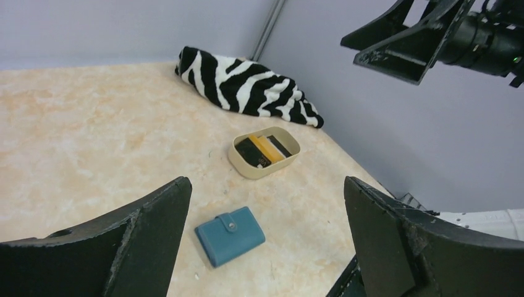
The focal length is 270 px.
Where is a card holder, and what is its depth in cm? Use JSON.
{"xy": [230, 235], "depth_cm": 45.1}
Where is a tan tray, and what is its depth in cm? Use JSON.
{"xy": [253, 172], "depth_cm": 57.2}
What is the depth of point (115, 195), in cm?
43.7
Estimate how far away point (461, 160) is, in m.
0.711
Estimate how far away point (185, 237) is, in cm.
44.0
